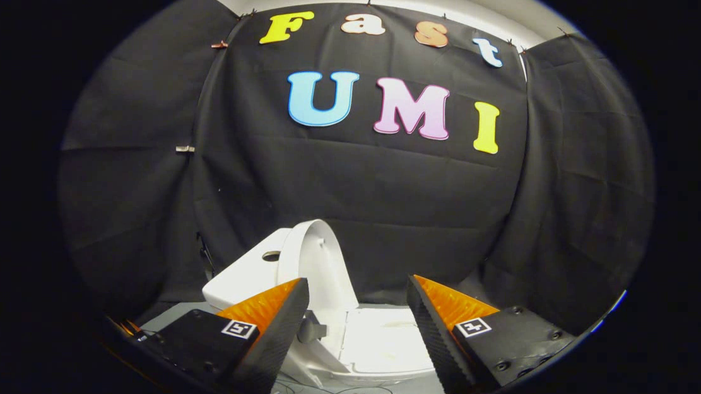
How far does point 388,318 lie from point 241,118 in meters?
1.127

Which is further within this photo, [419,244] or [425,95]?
[419,244]

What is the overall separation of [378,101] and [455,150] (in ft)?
1.498

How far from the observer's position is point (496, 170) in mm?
915

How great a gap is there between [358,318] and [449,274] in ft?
2.692

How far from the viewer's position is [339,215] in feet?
3.140

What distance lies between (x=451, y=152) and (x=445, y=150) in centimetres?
3.7

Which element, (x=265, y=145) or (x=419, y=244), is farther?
(x=419, y=244)

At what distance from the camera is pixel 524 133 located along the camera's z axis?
0.864 meters

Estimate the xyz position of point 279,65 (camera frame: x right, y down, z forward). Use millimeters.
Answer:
(-380, -776, 811)

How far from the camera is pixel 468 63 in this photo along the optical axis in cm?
80.7

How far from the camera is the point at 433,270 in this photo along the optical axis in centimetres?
105.5

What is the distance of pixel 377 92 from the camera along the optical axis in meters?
0.850

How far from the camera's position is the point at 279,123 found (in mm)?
866

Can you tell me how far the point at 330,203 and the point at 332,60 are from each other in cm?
82.8

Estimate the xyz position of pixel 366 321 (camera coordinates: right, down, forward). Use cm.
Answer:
(4.1, 41.7, 50.0)

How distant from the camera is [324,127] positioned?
87.3 cm

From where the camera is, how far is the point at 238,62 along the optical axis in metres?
0.789

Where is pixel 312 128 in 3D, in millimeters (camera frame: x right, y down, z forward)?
(-176, -354, 873)

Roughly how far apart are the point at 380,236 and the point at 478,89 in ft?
3.538
